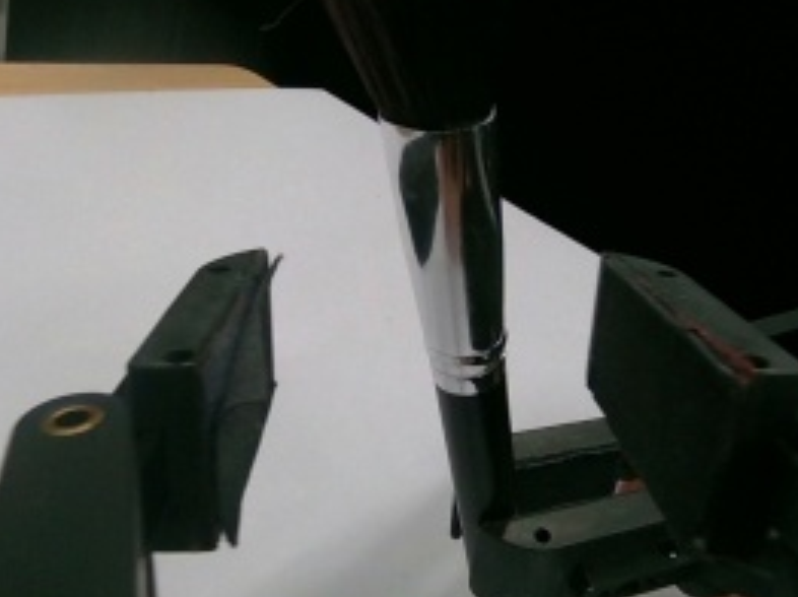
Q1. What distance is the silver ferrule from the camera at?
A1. 3.2 inches.

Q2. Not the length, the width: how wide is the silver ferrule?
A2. 0.5 inches.

